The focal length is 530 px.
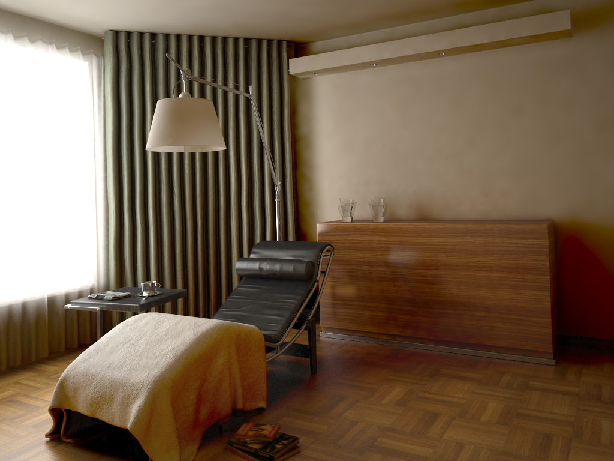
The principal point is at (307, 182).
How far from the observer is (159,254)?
14.1ft

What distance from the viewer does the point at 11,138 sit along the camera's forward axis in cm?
361

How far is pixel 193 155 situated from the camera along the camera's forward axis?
175 inches

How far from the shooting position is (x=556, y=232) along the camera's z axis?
3.74m

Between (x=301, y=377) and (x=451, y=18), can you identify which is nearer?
(x=301, y=377)

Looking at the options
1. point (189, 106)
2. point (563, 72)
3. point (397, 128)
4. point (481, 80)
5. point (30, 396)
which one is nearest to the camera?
point (189, 106)

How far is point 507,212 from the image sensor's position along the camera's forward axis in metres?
3.90

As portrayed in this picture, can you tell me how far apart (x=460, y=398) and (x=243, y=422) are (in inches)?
46.1

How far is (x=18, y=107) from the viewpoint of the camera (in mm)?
3674

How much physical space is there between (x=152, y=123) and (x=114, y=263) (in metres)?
1.72

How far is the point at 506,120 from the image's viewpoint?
154 inches

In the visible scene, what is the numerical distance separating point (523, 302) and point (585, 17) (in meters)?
2.00

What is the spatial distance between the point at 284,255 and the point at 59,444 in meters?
1.70

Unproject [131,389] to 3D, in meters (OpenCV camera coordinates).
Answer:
(-0.75, 0.88, 2.26)

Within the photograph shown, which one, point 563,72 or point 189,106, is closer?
point 189,106

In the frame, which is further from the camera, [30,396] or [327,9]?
[327,9]

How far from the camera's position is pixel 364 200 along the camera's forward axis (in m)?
4.48

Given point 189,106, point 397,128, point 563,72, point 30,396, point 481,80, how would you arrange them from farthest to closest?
point 397,128 > point 481,80 > point 563,72 > point 30,396 > point 189,106

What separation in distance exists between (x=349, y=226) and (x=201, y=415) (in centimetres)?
195

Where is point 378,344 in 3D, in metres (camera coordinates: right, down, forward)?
(0.53, 1.20, 3.94)

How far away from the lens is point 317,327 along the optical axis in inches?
176

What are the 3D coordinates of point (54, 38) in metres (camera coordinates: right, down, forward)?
(-1.91, -1.09, 4.00)

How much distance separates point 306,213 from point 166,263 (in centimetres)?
128
